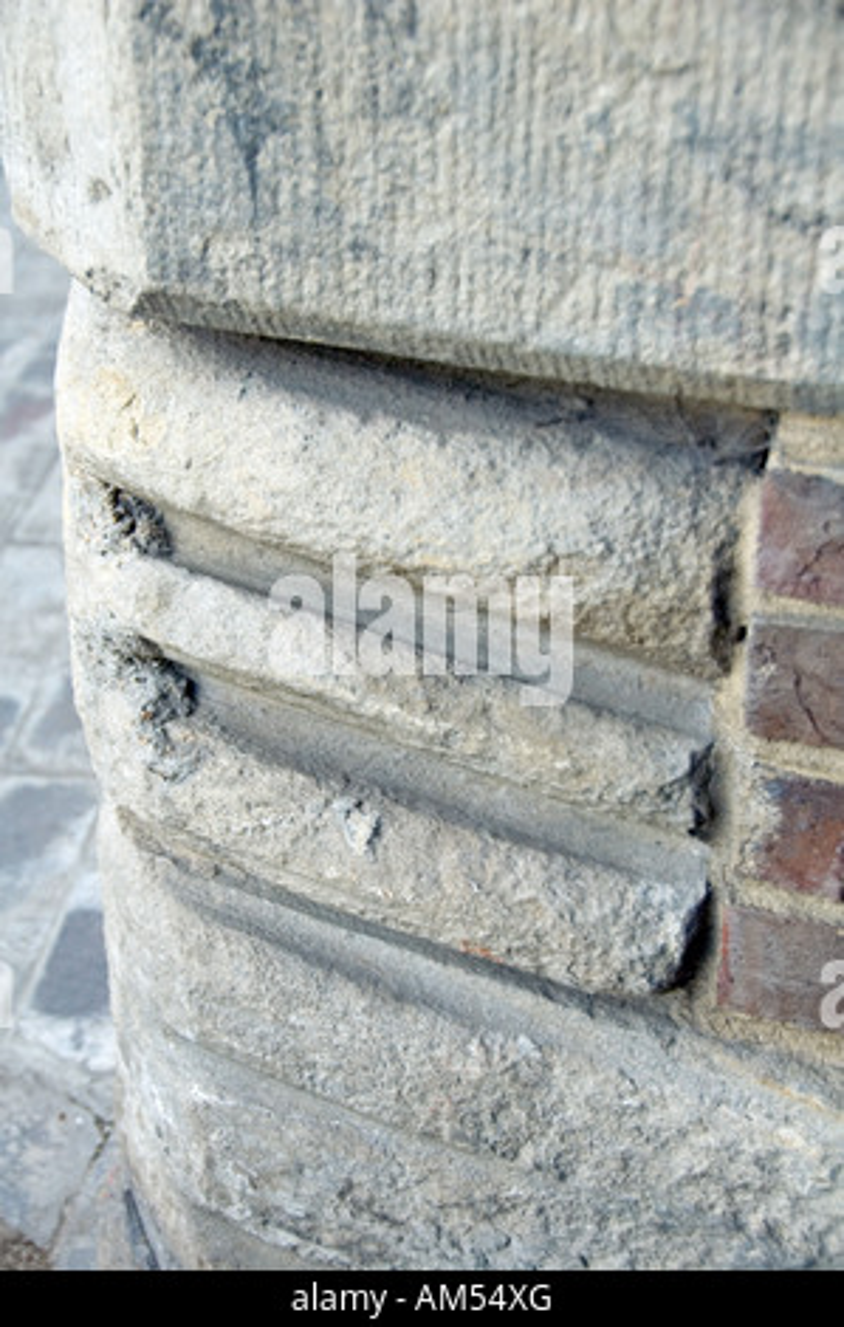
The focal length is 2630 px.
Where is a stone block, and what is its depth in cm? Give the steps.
Location: (416, 478)
Endpoints: (60, 399), (732, 546)
Apparent size = sqrt((732 - 60)**2 + (546 - 399)**2) = 688 px
Real size ~ 33.0 cm
Distance from the camera = focal length * real size / apparent size = 2630 * 33.0 / 688 = 126.1 cm
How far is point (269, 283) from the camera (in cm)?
121.0
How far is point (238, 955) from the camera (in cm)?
146.5
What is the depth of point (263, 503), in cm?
129.2
